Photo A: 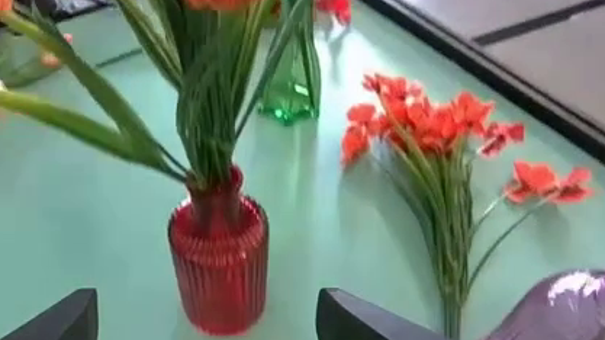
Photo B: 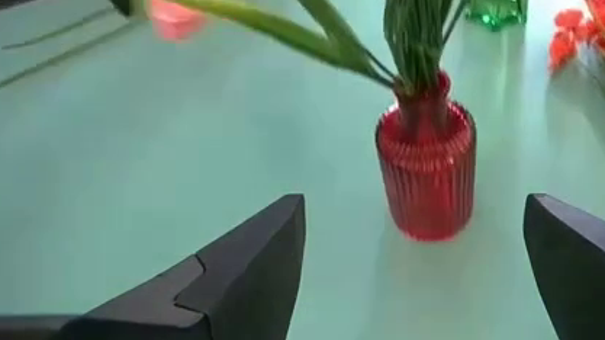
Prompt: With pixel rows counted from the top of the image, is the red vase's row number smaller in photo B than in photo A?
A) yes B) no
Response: A

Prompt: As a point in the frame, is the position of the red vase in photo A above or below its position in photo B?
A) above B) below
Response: B

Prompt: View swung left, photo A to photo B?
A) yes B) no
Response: A

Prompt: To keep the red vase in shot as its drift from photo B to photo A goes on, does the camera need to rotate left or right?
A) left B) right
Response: A

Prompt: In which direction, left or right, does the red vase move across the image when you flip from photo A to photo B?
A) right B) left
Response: A

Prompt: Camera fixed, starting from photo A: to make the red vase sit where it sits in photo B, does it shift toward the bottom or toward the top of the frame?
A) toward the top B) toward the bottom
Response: A

